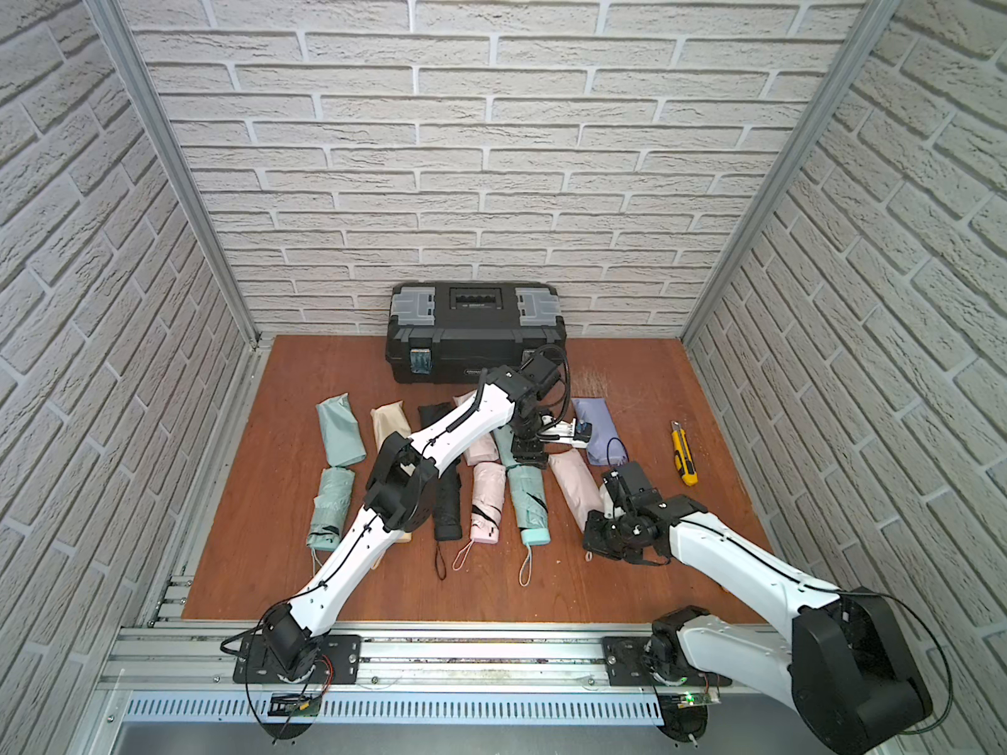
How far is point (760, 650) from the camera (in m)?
0.527
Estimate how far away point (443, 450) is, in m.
0.648
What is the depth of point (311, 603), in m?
0.654
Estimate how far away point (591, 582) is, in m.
0.841
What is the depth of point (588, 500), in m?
0.899
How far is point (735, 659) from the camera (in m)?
0.553
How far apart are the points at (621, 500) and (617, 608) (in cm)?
24.3
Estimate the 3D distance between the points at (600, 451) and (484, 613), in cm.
41.0
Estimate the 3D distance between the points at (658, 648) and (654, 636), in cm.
1.7
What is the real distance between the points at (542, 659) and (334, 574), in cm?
39.6
